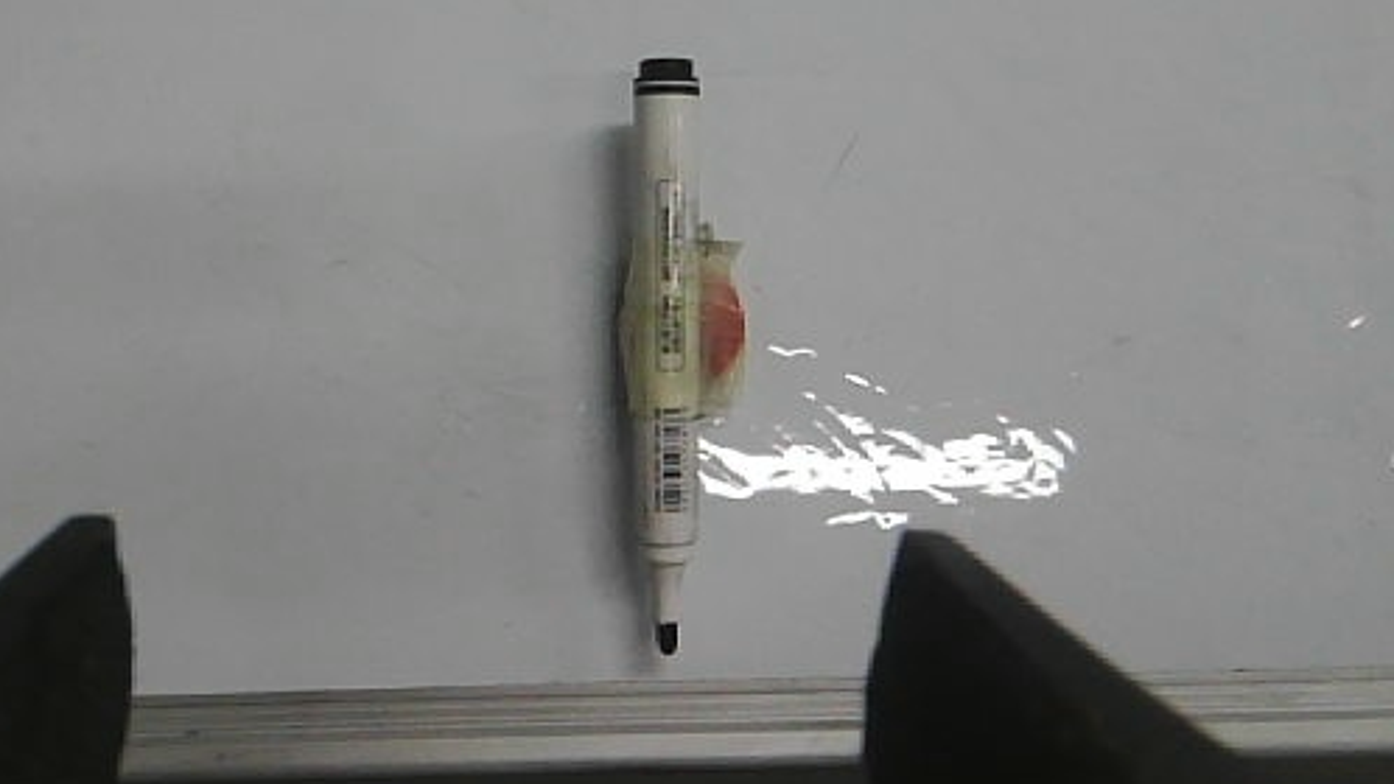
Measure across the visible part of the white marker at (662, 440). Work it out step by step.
Real size ≈ 13.5 cm
Opposite edges: (662, 60), (662, 651)
Apparent size = 651 - 60 = 591 px
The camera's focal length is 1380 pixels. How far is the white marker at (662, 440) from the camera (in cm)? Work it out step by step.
Depth = focal length × real size / apparent size = 1380 × 13.5 / 591 = 31.5 cm
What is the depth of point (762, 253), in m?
0.34
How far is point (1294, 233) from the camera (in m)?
0.34
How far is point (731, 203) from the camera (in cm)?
34.2
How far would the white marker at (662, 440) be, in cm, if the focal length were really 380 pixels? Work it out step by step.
Depth = focal length × real size / apparent size = 380 × 13.5 / 591 = 8.7 cm
